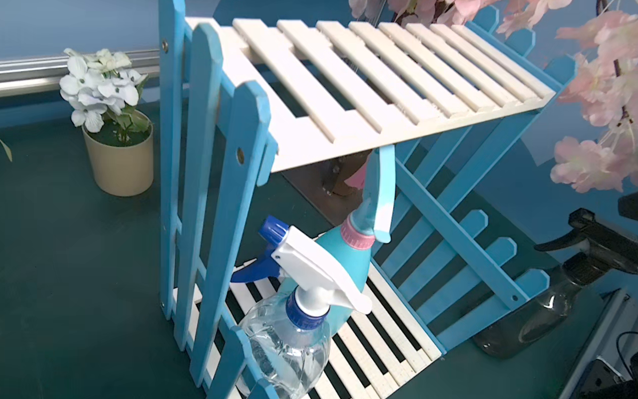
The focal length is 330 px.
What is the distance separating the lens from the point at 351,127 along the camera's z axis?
16.9 cm

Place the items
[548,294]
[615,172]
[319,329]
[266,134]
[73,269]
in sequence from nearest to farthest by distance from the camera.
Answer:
[266,134] < [319,329] < [73,269] < [615,172] < [548,294]

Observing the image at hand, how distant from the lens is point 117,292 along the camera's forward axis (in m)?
0.326

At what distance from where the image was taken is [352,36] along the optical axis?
23.5cm

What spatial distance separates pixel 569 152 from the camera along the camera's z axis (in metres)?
0.380

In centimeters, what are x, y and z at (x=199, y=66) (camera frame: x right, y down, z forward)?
(-5.4, -5.4, 14.9)

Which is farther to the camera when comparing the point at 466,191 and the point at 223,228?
the point at 466,191

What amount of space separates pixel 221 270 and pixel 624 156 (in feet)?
1.266

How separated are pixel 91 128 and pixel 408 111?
1.139 feet

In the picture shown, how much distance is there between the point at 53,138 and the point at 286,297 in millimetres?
399

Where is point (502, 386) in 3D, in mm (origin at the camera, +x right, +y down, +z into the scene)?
(226, 220, 431)

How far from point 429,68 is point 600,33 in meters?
0.187

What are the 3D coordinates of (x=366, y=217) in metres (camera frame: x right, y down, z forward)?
(0.035, 0.015, 0.269)

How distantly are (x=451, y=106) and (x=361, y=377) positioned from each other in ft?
0.919

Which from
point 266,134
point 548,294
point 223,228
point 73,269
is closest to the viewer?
point 266,134

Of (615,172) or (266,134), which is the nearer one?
(266,134)

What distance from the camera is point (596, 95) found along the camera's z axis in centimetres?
35.4

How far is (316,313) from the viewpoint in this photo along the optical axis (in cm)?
23.2

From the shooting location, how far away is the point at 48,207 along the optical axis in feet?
1.169

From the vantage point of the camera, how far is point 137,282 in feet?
1.119

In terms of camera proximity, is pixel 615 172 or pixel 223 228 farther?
pixel 615 172

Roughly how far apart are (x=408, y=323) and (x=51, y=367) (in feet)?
1.295

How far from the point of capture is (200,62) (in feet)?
0.484
